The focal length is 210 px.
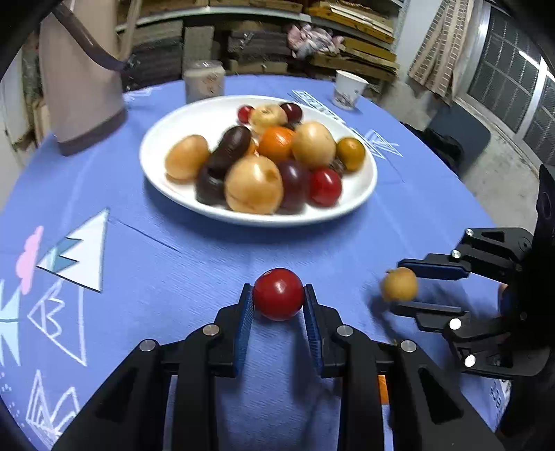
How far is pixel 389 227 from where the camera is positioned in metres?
0.206

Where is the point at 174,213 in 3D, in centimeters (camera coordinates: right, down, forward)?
(-9.1, -2.0, 17.2)

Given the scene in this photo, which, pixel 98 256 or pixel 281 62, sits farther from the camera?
pixel 281 62

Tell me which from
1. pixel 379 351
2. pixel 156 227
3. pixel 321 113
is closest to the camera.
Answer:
pixel 379 351

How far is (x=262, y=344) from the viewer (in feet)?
0.411

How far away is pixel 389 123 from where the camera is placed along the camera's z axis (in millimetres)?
412

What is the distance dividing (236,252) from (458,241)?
0.281 metres

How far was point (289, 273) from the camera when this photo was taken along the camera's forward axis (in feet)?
0.389

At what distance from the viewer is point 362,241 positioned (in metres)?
0.188

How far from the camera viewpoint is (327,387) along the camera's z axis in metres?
0.112

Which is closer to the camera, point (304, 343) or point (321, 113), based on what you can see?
point (304, 343)

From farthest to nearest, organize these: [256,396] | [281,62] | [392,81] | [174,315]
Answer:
1. [392,81]
2. [281,62]
3. [174,315]
4. [256,396]

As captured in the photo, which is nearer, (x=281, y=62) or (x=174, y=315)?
(x=174, y=315)

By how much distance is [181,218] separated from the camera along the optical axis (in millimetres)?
171

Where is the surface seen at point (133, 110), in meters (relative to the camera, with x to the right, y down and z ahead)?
(-0.290, -0.252, 0.299)

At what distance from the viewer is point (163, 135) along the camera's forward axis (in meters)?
0.200

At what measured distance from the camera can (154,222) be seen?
16.4 centimetres

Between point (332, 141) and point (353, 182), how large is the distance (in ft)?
0.199

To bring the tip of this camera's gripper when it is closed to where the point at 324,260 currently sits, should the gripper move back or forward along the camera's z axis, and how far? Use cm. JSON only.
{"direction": "forward", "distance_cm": 3.9}

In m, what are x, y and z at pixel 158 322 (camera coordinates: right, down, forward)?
(-0.082, 0.059, 0.120)

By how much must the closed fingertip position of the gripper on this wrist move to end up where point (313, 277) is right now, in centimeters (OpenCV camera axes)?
(2.7, -0.3, 2.8)

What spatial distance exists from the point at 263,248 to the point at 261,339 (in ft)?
0.230

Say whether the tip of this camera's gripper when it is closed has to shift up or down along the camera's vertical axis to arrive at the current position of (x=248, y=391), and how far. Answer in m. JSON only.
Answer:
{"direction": "down", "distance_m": 0.061}

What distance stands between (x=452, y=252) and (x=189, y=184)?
0.746ft

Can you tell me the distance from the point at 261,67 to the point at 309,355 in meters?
1.398

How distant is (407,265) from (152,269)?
0.192 metres

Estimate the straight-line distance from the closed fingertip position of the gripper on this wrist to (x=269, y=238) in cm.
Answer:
5.4
